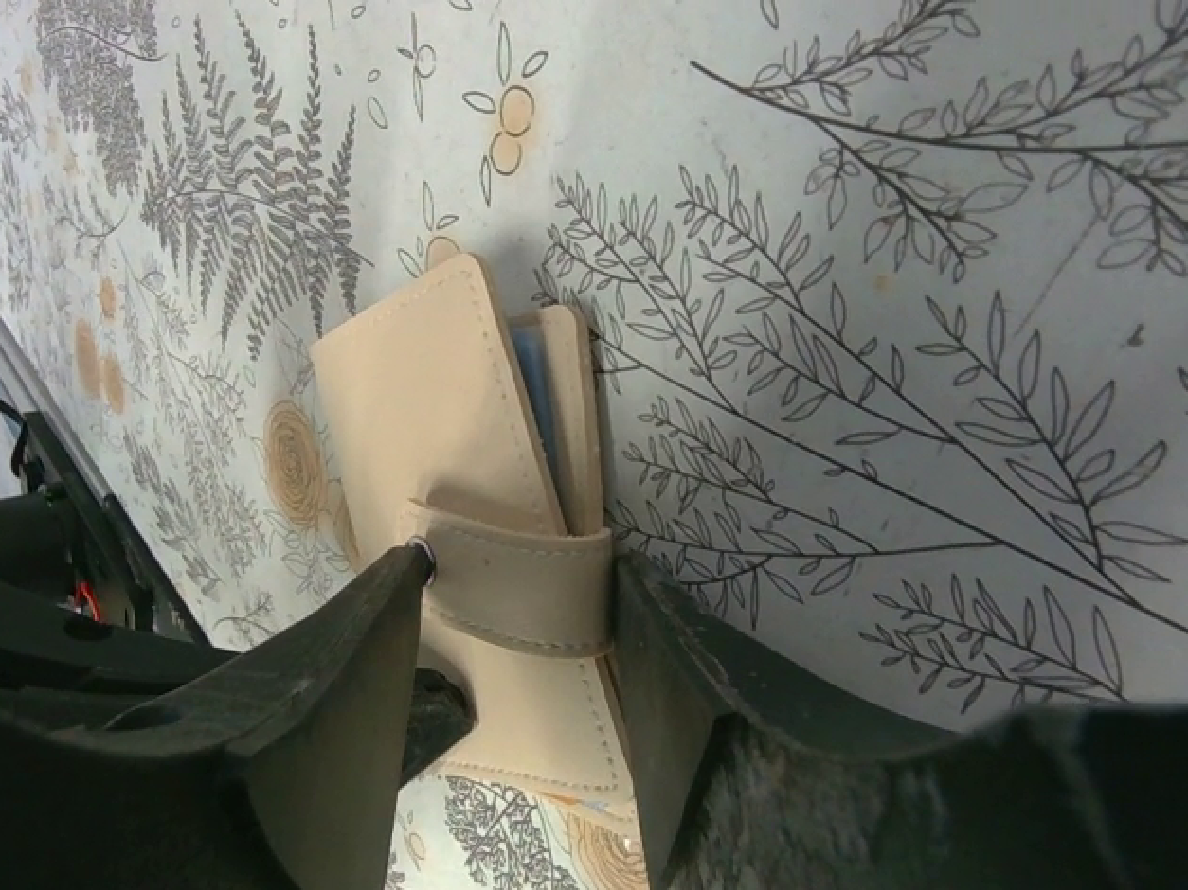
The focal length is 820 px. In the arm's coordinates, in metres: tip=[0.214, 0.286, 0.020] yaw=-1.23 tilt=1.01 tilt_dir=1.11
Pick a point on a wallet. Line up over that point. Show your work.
Wallet: at (455, 481)
Spot straight below the gripper: (516, 564)
Error right in the picture ≈ -0.020 m
Error up in the picture ≈ 0.011 m
Picture right, in the arm's axes = (cos(yaw), sin(yaw)) = (cos(-1.23), sin(-1.23)) = (0.334, -0.942)
Picture up, in the arm's axes = (-sin(yaw), cos(yaw)) = (0.942, 0.334)
Move = error right × picture right + error up × picture up = -0.020 × (0.334, -0.942) + 0.011 × (0.942, 0.334) = (0.004, 0.023) m
Goal = tip + move = (0.214, 0.286) + (0.004, 0.023) = (0.218, 0.309) m
Length of the move = √(0.004² + 0.023²) = 0.023 m
Already lined up (within 0.02 m)? 0.023 ≥ 0.02, so no
